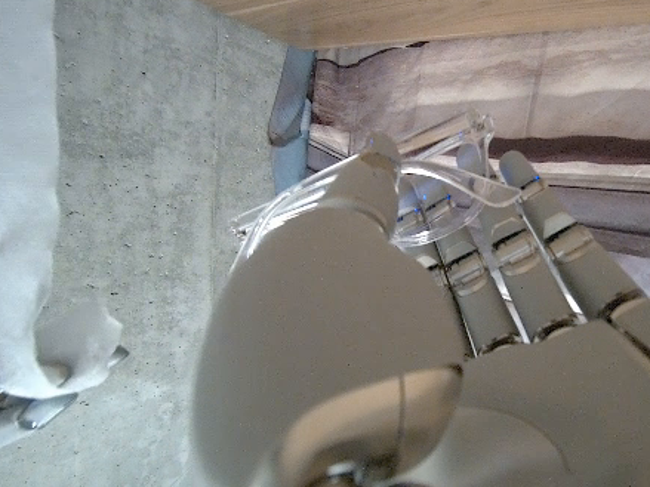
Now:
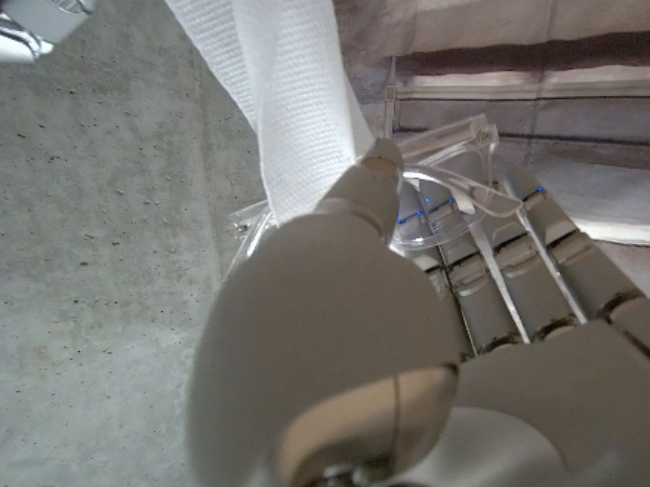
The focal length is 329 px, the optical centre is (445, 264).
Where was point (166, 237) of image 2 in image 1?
[164, 289]
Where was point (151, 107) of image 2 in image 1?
[170, 170]
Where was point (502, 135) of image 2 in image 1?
hidden
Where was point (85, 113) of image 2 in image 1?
[109, 174]
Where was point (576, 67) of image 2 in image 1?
[551, 160]
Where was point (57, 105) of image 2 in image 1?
[85, 167]
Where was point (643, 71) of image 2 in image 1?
[606, 169]
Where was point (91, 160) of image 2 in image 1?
[106, 215]
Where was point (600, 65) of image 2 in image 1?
[570, 161]
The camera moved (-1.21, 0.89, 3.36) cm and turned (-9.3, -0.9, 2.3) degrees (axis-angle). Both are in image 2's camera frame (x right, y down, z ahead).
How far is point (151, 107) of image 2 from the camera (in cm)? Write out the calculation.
In image 1: (170, 170)
Lens distortion: small, but non-square pixels can throw off triangulation
Depth by eye ≈ 63.7 cm
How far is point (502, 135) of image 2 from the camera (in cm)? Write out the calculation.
In image 1: hidden, so can't triangulate
Depth by eye ≈ 50.6 cm
